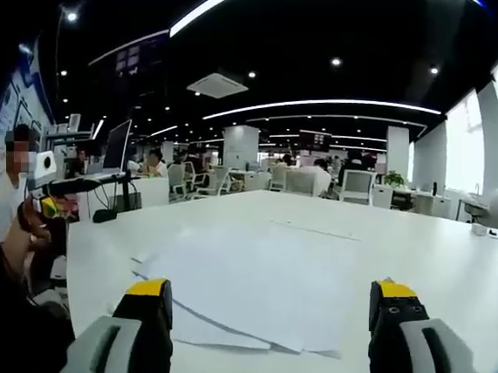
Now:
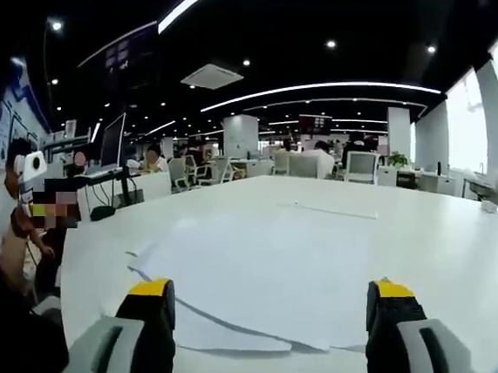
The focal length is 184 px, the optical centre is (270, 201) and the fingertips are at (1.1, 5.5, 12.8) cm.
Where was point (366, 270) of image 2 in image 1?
[355, 285]
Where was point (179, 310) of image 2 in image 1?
[176, 311]
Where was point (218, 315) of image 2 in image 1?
[215, 319]
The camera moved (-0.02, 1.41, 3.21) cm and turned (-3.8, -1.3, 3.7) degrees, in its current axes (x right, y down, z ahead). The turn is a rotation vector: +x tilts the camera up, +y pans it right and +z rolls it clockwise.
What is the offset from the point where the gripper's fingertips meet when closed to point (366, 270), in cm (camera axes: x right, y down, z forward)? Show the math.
In image 1: (355, 285)
Lens distortion: too large to triangulate
Depth ≈ 21.7 cm
Right of the camera ≈ 13.3 cm
Down from the camera ≈ 9.6 cm
Offset = (right, down, depth) - fingertips = (13.3, 9.6, 21.7) - (1.1, 5.5, 12.8) = (12.2, 4.1, 8.9) cm
Between the fingers? no
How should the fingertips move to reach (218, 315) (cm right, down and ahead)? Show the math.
In image 1: (215, 319)
Lens distortion: too large to triangulate
Depth ≈ 15.2 cm
Right of the camera ≈ -5.2 cm
Down from the camera ≈ 11.4 cm
Offset = (right, down, depth) - fingertips = (-5.2, 11.4, 15.2) - (1.1, 5.5, 12.8) = (-6.3, 5.9, 2.4) cm
Between the fingers? no
